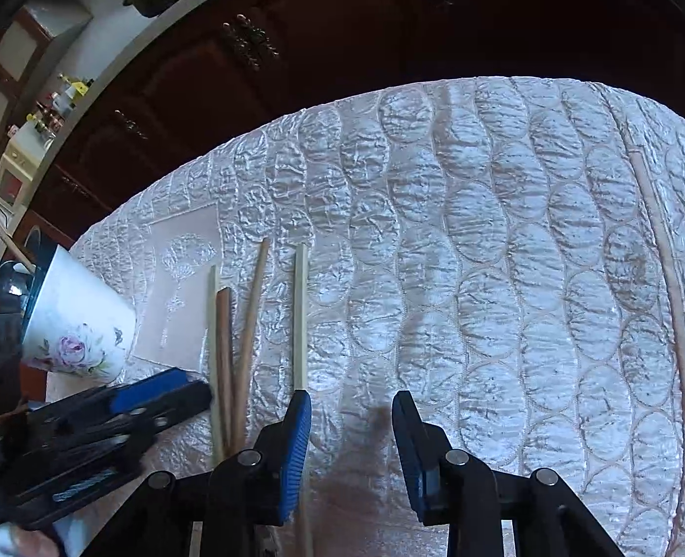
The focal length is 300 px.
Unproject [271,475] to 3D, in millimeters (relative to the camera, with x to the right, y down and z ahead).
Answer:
(-20, 53, 68)

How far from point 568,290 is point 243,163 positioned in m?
0.221

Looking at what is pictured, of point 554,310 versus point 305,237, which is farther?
point 305,237

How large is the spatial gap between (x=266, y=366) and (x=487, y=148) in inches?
6.93

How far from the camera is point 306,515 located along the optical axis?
0.114 meters

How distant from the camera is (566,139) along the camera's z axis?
0.124m

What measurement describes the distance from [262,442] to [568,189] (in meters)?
0.183

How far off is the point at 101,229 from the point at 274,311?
311 millimetres

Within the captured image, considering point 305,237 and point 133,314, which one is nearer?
point 305,237

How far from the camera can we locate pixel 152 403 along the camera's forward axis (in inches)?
4.97

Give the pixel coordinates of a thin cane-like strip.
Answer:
[669, 267]

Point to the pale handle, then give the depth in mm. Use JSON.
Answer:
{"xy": [300, 313], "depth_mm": 174}

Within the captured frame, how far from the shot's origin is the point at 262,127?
0.682ft

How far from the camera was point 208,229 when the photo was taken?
227 mm

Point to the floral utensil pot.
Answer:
[78,329]

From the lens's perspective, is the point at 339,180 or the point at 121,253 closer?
the point at 339,180

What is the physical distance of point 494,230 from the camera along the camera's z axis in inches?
5.64

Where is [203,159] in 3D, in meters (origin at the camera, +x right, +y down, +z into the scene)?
(-0.117, -0.106, 0.228)

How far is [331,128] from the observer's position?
18.0cm

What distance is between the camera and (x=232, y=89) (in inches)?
24.30
